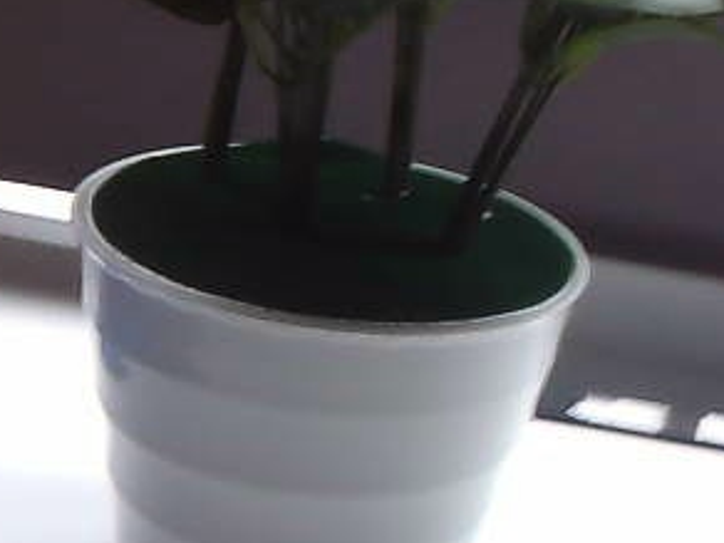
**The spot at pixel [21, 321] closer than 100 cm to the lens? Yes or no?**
Yes.

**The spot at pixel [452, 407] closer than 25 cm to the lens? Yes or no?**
No.

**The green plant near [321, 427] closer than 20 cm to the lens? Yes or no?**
No.

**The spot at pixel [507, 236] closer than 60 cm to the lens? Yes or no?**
Yes.

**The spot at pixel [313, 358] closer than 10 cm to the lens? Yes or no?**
No.

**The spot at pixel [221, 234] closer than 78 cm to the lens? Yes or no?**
Yes.

